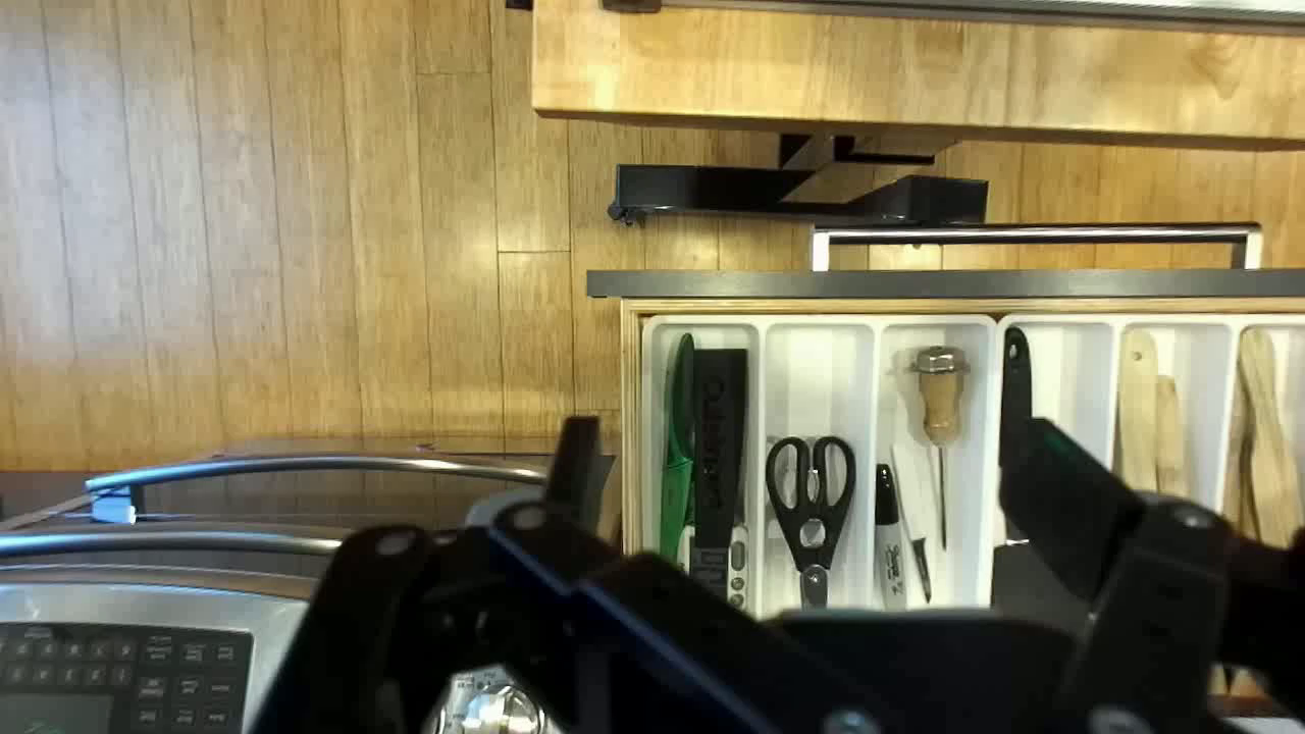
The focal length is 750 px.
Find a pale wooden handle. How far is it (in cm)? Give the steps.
Pixel: (940, 385)
Endpoints: (941, 373), (941, 446)
Size in pixels = 446 - 373 = 73 px
Physical size ≈ 6.3 cm
Depth = focal length · physical size / size in pixels = 750 · 6.3 / 73 = 64.7 cm
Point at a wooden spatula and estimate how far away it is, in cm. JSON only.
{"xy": [1139, 368], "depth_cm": 62.1}
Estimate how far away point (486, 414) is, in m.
1.488
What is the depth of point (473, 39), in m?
1.402
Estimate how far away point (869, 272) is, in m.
0.539
